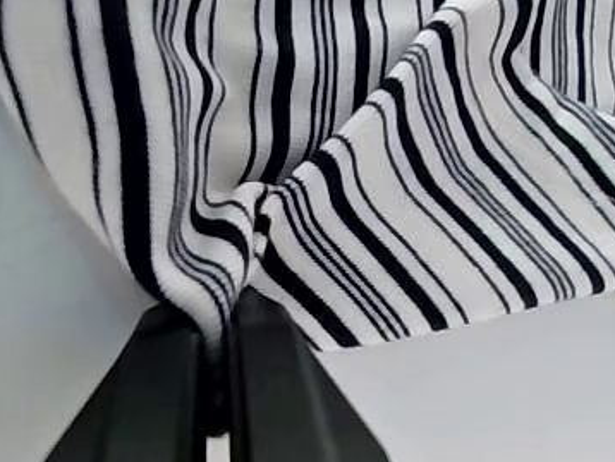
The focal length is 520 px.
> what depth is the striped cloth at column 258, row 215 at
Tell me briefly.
0.096 m from the camera.
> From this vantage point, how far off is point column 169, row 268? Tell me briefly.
Somewhere near 0.081 m.
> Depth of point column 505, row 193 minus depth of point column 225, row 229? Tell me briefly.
Around 0.035 m deeper.
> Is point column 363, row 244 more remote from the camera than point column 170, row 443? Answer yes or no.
Yes.
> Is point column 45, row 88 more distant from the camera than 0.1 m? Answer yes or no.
No.
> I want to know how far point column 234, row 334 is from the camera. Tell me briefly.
0.076 m.
